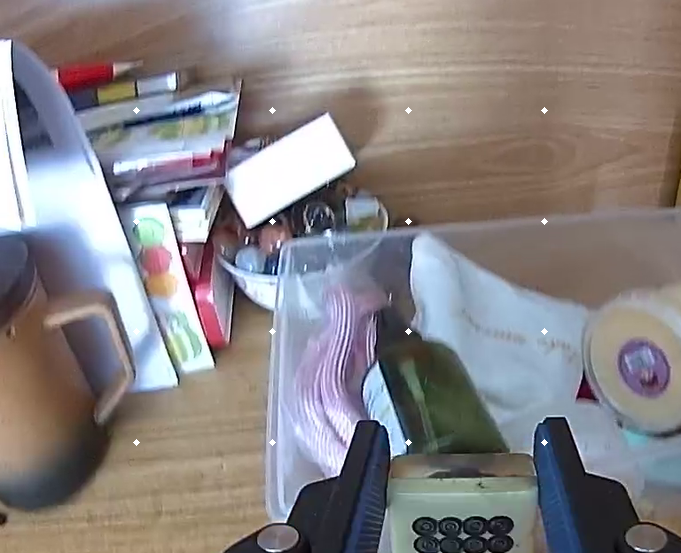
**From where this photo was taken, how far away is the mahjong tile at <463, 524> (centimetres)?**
~11cm

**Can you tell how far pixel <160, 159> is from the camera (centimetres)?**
~25cm

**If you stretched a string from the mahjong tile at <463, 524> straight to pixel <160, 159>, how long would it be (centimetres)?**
~21cm

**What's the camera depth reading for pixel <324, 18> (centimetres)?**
~32cm

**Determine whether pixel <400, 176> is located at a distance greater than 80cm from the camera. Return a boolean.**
false

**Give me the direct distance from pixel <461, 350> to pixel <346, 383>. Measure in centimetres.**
~5cm

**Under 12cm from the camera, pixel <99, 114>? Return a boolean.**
false

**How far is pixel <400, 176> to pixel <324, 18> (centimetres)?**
~13cm

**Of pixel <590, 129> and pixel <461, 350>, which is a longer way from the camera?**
pixel <590, 129>

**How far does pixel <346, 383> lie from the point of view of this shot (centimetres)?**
~21cm

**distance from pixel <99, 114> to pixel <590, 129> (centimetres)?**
~34cm

